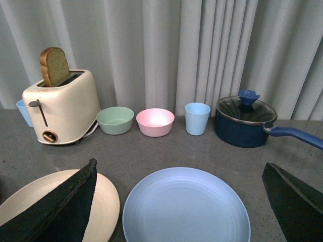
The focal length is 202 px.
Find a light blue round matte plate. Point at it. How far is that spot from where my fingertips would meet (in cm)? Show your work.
Where the fingertips would meet: at (177, 168), depth ≈ 10.0 cm
Light blue round matte plate: at (186, 206), depth ≈ 39.8 cm
Ahead = object depth − fingertip depth = 39.8 − 10.0 = 29.8 cm
Right of the fingertips ≈ 4.1 cm
Down from the fingertips ≈ 14.3 cm
Straight-line distance = √(ahead² + right² + down²) = √(29.8² + 4.1² + 14.3²) = 33.3 cm
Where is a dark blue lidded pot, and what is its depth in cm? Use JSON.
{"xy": [245, 123], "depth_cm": 52.3}
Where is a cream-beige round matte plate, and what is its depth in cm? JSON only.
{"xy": [107, 204], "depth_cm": 38.7}
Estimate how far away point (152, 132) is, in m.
0.60
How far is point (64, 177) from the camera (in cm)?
43.5
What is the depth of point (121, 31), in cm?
59.1
